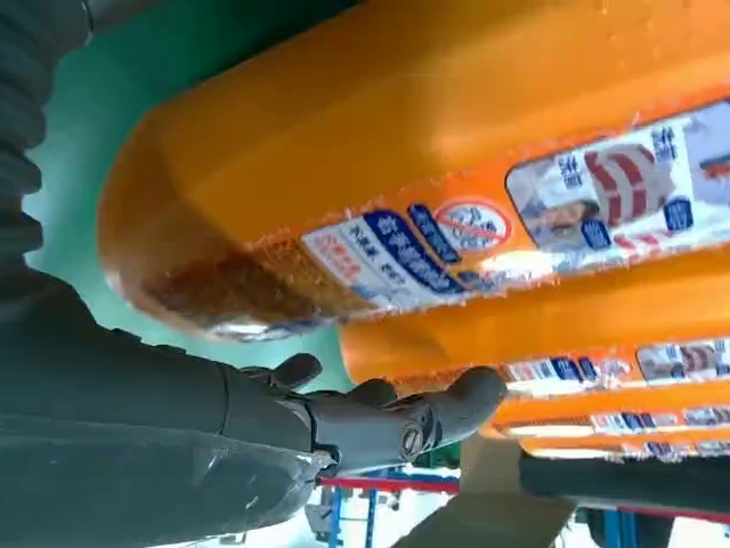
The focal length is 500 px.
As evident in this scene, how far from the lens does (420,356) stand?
218 mm

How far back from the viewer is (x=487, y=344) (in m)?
0.201

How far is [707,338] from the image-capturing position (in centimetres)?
16.4

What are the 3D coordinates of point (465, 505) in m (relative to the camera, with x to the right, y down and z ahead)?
(0.174, 0.397, 0.836)

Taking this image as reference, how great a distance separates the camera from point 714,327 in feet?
0.527

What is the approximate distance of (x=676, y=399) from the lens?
25.2 cm

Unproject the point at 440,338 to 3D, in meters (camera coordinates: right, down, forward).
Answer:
(0.033, 0.028, 0.210)

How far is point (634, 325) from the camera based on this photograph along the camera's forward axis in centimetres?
17.1

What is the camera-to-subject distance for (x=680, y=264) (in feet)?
0.531

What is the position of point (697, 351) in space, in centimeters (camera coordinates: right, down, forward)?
(11.7, 2.7, 16.9)

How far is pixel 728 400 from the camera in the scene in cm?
24.2

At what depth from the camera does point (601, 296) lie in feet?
0.575
